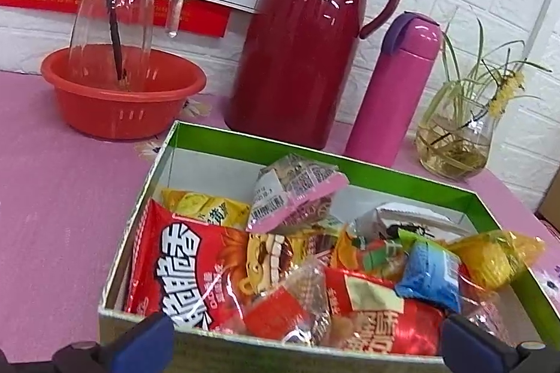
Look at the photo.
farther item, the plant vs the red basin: plant
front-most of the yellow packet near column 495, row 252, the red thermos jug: yellow packet
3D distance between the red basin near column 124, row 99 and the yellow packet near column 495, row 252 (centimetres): 34
